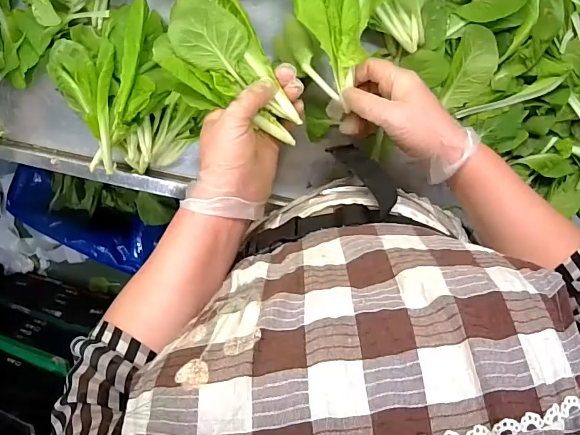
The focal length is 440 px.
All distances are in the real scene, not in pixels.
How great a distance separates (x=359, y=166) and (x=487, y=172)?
0.121m

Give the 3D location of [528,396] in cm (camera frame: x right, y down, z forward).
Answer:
(11.5, 8.9, 17.7)

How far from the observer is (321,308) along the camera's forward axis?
251 mm

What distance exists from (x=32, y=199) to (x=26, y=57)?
0.404 m

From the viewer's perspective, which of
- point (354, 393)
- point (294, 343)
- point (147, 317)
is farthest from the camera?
point (147, 317)

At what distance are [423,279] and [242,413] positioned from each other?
127 mm

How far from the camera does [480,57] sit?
0.428 metres

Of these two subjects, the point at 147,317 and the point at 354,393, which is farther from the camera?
the point at 147,317

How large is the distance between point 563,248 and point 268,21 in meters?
0.389

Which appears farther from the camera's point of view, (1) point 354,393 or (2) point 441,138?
(2) point 441,138

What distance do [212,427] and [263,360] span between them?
1.81 inches

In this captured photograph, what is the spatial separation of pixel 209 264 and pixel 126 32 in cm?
27.8

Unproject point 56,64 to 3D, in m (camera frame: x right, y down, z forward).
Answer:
(-0.282, -0.180, 0.446)

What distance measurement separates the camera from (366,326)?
0.232 meters

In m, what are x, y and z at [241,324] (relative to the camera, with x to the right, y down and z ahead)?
(-0.029, 0.064, 0.252)

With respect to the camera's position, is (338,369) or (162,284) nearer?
(338,369)

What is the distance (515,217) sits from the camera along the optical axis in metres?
0.335

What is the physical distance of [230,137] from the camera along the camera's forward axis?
0.360 meters

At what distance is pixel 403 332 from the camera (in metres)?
0.223

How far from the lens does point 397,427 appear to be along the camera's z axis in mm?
188

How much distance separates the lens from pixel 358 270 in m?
0.284

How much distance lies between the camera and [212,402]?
0.209m

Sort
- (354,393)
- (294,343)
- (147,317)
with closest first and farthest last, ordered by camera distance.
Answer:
(354,393) < (294,343) < (147,317)
